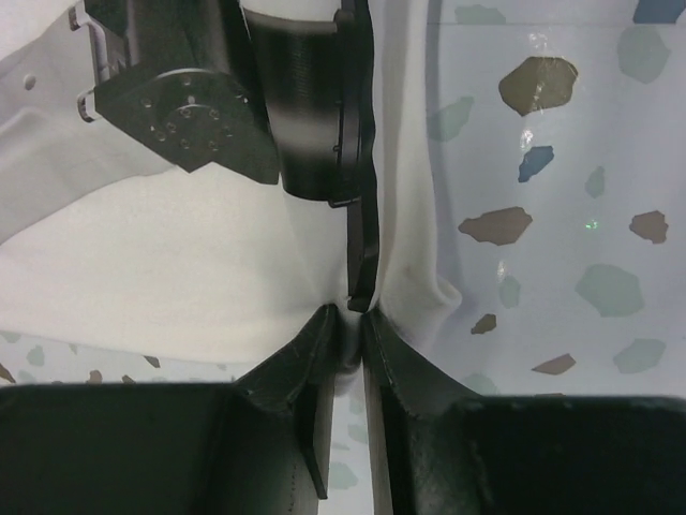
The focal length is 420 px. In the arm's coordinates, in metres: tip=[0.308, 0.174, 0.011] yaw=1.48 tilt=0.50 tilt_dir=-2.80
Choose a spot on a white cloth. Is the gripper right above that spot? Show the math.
White cloth: at (206, 265)
Where the gripper would land: (347, 314)
Offset right in the image ≈ -0.050 m
Offset up in the image ≈ 0.017 m
Image right, in the arm's axes = (cos(yaw), sin(yaw)) = (cos(1.48), sin(1.48)) = (0.091, 0.996)
Image up, in the arm's axes = (-sin(yaw), cos(yaw)) = (-0.996, 0.091)
Move = offset right × image right + offset up × image up = -0.050 × (0.091, 0.996) + 0.017 × (-0.996, 0.091) = (-0.021, -0.048) m
Target = tip + move = (0.308, 0.174) + (-0.021, -0.048) = (0.287, 0.126) m
Distance to move = √((-0.021)² + (-0.048)²) = 0.052 m
Lined up (within 0.02 m)? 0.052 ≥ 0.02, so no
